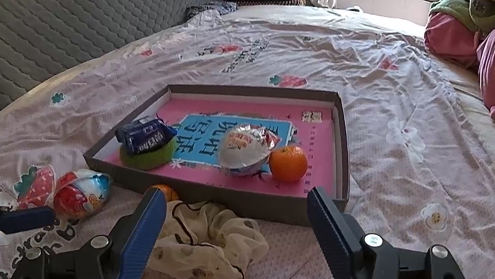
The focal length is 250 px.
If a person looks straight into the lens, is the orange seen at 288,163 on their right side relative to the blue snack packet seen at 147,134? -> no
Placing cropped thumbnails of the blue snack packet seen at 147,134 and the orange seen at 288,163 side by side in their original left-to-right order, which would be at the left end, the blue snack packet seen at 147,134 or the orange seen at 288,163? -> the blue snack packet
